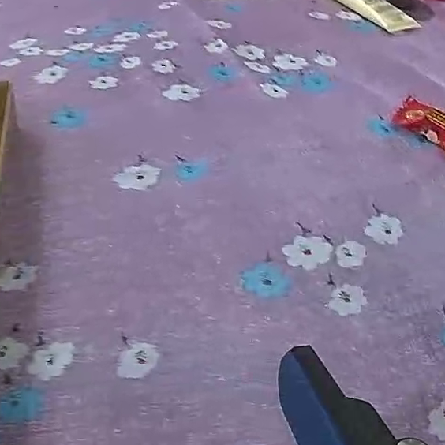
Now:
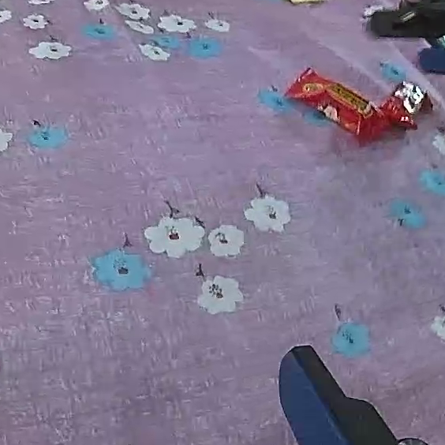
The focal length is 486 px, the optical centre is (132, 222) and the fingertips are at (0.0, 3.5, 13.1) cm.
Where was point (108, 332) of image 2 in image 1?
[257, 333]
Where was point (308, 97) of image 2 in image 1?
[410, 123]
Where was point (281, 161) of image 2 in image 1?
[392, 183]
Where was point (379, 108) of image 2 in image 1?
out of view
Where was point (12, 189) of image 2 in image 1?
[165, 216]
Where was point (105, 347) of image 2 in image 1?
[255, 345]
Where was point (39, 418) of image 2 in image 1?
[202, 405]
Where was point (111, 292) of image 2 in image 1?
[258, 300]
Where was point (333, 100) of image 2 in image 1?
[433, 125]
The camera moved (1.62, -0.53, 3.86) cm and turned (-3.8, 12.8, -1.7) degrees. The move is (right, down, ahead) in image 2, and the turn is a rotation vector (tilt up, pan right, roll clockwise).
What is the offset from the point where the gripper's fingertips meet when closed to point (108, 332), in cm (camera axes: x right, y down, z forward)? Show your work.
Match in image 1: (257, 333)
Lens distortion: too large to triangulate
Depth ≈ 18.3 cm
Right of the camera = (x - centre x) × depth / focal length = (108 - 132) × 18.3 / 486 = -0.9 cm
Down from the camera = (y - centre y) × depth / focal length = (332 - 222) × 18.3 / 486 = 4.1 cm
Offset = (right, down, depth) - fingertips = (-0.9, 4.1, 18.3) - (0.0, 3.5, 13.1) = (-0.9, 0.6, 5.2) cm
Would the fingertips close on that exact spot? no
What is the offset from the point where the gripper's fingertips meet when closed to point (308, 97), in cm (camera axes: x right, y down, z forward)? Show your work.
Match in image 1: (410, 123)
Lens distortion: too large to triangulate
Depth ≈ 29.1 cm
Right of the camera ≈ 11.3 cm
Down from the camera ≈ -8.1 cm
Offset = (right, down, depth) - fingertips = (11.3, -8.1, 29.1) - (0.0, 3.5, 13.1) = (11.3, -11.6, 16.0) cm
Would the fingertips close on that exact spot? no
